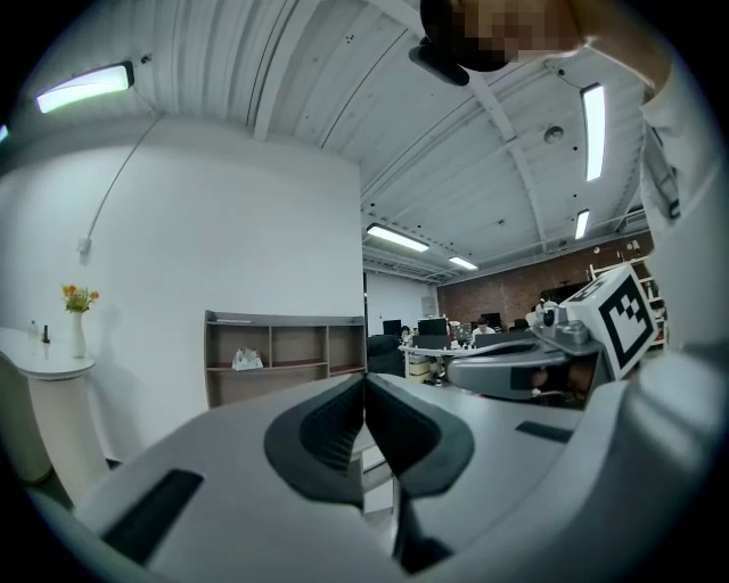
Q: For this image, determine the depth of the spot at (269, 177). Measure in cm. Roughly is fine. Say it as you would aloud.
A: One hundred four centimetres
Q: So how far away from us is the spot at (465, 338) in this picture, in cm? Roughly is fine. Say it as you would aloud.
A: Two hundred fifty-nine centimetres
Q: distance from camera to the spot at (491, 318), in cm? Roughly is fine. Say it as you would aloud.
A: Three hundred ninety-eight centimetres
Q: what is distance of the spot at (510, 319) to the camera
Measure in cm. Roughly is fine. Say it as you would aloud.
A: Three hundred eighty-two centimetres
